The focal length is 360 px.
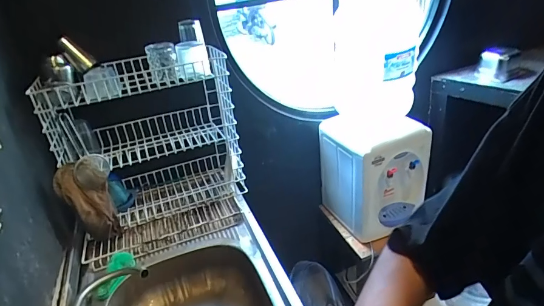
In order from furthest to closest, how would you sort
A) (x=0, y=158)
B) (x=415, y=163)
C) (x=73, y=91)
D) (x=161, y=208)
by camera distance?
(x=415, y=163) → (x=161, y=208) → (x=73, y=91) → (x=0, y=158)

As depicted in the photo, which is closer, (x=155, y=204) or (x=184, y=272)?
(x=184, y=272)

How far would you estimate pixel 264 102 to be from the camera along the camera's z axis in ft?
4.020

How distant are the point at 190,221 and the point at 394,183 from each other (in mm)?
767

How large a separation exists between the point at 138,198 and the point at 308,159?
0.745 metres

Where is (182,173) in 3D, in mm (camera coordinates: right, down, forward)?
(-321, 75, 1292)

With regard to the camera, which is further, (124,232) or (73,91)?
(124,232)

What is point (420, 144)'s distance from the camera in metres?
1.296

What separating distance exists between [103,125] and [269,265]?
64.0 centimetres

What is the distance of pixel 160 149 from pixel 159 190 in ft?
0.736

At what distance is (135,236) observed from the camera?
1.058 meters

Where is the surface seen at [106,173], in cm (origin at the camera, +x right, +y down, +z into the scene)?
(-44.6, 5.5, 97.1)

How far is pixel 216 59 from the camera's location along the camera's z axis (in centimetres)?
99.5

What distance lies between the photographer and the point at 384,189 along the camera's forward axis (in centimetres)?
136.4

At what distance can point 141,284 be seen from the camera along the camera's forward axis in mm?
964

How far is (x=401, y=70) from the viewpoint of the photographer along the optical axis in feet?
3.737

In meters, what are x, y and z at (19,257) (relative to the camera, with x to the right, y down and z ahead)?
(-0.476, 0.196, 0.678)

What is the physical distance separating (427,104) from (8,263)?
4.827ft

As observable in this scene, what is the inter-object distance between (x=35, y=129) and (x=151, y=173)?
16.70 inches

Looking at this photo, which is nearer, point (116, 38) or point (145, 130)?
point (116, 38)

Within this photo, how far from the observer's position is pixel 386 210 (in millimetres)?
1406

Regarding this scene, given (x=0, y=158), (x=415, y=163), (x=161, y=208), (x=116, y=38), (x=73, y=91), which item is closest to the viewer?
(x=0, y=158)

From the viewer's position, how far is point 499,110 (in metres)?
1.509
